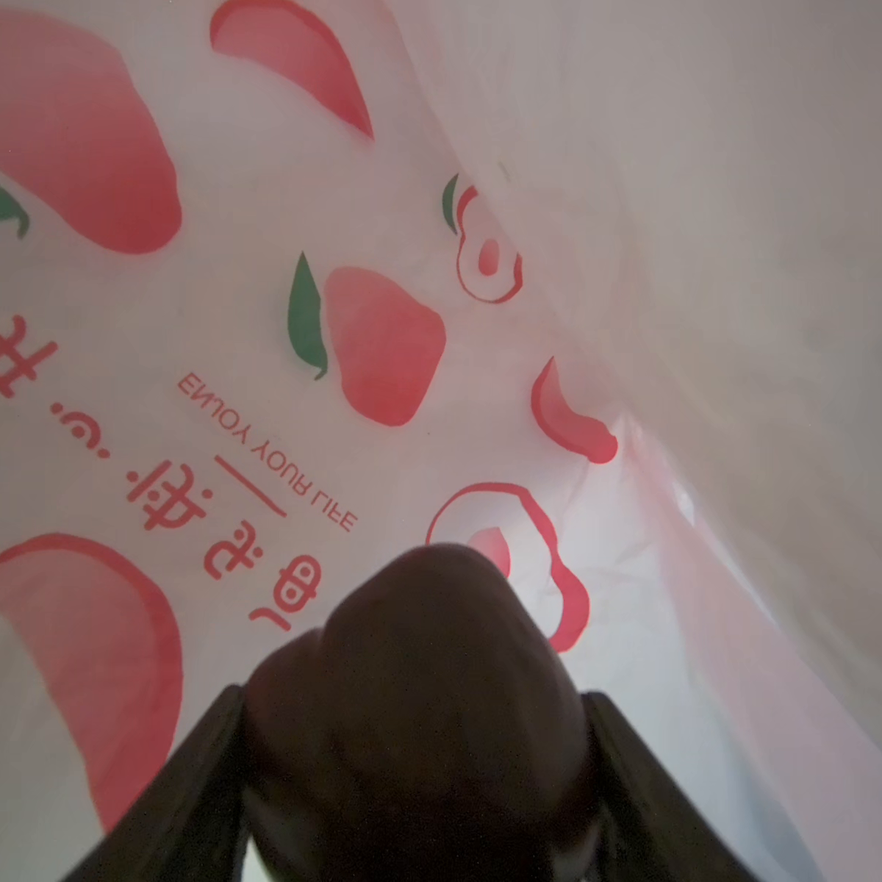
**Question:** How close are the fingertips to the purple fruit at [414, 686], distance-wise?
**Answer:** 1.0 inches.

